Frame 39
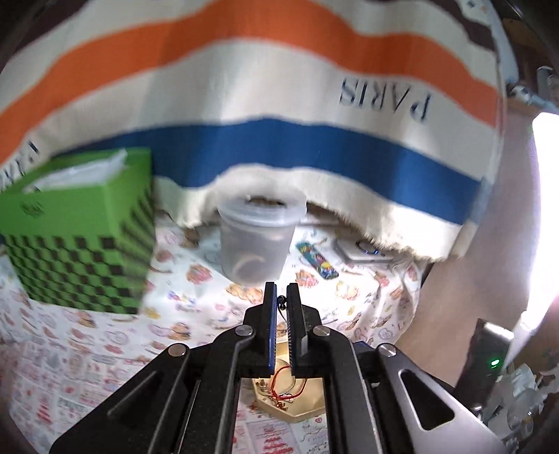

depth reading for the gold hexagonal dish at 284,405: 0.219 metres
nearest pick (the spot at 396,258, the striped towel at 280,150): the striped towel at 280,150
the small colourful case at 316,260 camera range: 0.291 metres
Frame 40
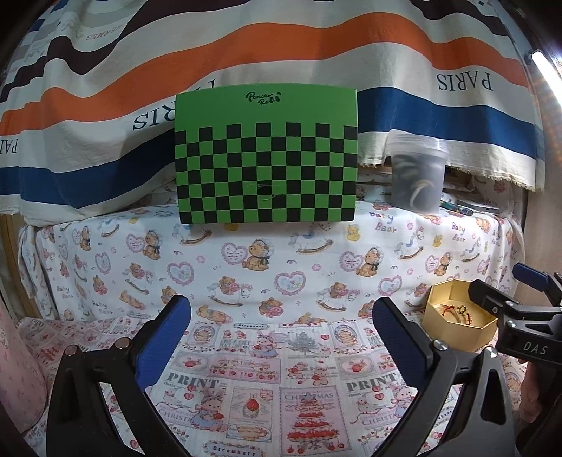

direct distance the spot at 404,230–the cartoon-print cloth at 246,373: 0.234 metres
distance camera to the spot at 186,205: 0.193 metres
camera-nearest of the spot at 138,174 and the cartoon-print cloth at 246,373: the cartoon-print cloth at 246,373
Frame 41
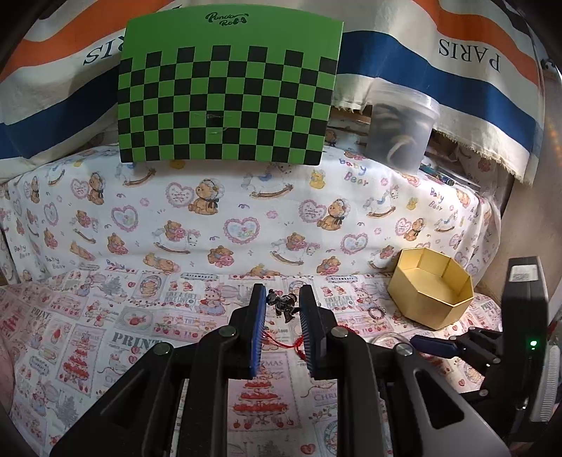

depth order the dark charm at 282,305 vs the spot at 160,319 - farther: the spot at 160,319
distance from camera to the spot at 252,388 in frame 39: 0.242 metres
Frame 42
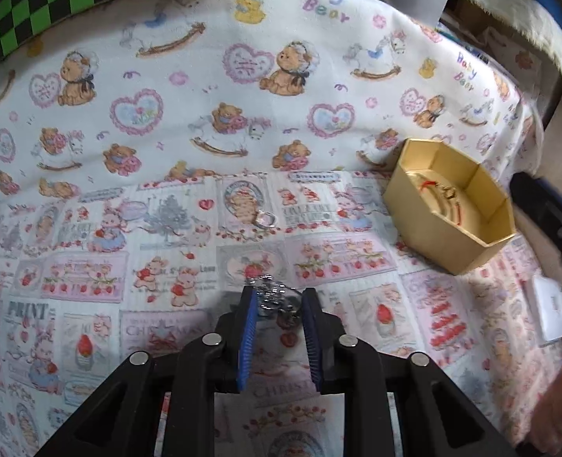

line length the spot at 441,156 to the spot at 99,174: 0.312 metres
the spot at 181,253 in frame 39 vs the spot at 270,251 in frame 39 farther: the spot at 181,253 in frame 39
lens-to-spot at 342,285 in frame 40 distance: 0.246 metres
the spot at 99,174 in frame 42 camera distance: 0.143 metres
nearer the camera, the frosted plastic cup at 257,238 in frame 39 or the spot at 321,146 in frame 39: the frosted plastic cup at 257,238 in frame 39
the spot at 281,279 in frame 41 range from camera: 0.249 metres
